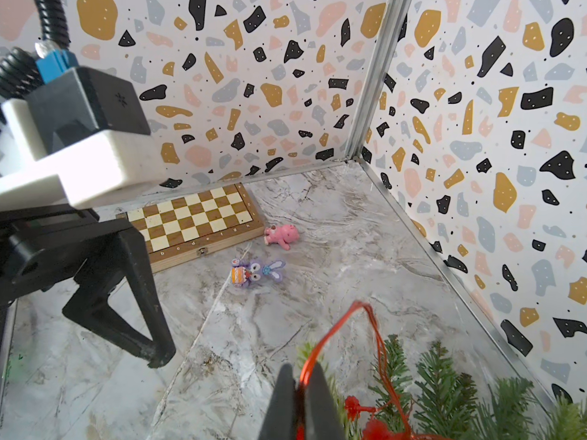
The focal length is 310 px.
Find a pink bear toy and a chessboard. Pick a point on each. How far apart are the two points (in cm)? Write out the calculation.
Pink bear toy: at (284, 234), depth ~ 60.1 cm
Chessboard: at (187, 227), depth ~ 57.3 cm
Difference across the image ~ 17.5 cm
Depth difference = 60.1 - 57.3 = 2.8 cm
Total distance = sqrt(difference across the image**2 + depth difference**2) = sqrt(17.5**2 + 2.8**2) = 17.7 cm
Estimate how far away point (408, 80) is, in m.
0.674
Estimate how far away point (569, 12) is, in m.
0.411
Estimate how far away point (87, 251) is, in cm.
17.6
